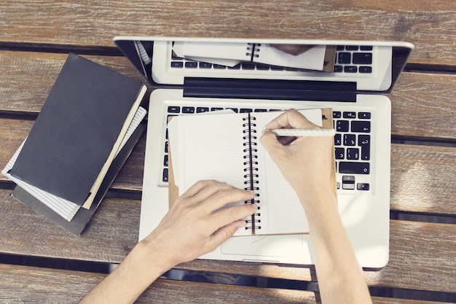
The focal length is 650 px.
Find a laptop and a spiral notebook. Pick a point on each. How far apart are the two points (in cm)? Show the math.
Laptop: pixel (280, 93), depth ≈ 88.4 cm
Spiral notebook: pixel (238, 165), depth ≈ 85.8 cm
Offset across the image ≈ 11.3 cm
Depth offset = 88.4 - 85.8 = 2.6 cm
Total distance = √(offset across the image² + depth offset²) = √(11.3² + 2.6²) = 11.6 cm
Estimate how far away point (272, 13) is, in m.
0.878
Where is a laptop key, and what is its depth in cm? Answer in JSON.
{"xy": [354, 168], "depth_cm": 86.2}
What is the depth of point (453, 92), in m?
0.887
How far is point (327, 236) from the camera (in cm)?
78.5
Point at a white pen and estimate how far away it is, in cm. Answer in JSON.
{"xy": [304, 132], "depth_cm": 75.1}
